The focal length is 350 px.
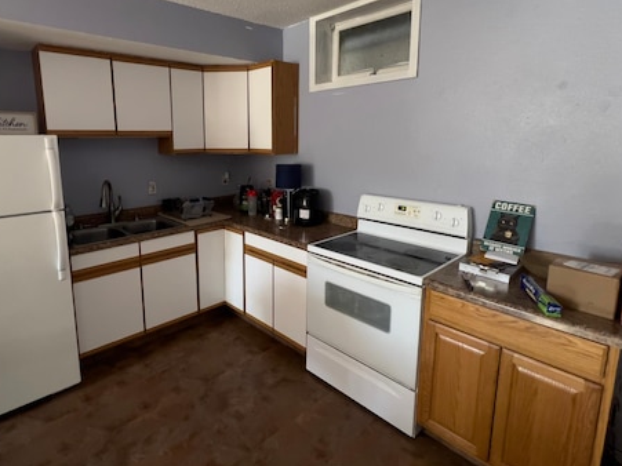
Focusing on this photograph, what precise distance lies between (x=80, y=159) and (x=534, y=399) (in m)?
2.99

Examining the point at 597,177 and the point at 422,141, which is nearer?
the point at 597,177

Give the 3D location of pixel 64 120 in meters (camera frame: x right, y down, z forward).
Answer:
(-1.60, -0.73, 2.00)

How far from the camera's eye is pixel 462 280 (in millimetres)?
1780

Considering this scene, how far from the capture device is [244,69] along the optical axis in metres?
2.67

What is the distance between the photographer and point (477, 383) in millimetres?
1741

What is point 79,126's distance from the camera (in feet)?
6.79

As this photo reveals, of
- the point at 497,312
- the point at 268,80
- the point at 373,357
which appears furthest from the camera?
the point at 268,80

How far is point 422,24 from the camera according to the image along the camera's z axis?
2036mm

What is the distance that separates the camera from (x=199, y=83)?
268 cm

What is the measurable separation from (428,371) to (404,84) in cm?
163

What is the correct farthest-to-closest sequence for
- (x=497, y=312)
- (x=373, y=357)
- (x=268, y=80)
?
(x=268, y=80) → (x=373, y=357) → (x=497, y=312)

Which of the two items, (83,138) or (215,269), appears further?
(215,269)

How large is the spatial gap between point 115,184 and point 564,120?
9.55 ft

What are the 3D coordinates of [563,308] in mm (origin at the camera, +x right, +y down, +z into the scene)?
(975, 278, 1567)

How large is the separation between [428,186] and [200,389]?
1.88m

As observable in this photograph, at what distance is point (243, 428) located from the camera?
1.96 metres

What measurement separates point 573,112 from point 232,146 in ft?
7.14

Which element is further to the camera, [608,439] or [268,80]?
[268,80]

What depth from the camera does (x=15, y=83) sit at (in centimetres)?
200

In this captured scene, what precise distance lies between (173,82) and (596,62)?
2512 mm

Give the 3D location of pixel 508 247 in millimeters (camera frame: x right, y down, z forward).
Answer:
(965, 53, 1918)

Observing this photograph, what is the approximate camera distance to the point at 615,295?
147cm
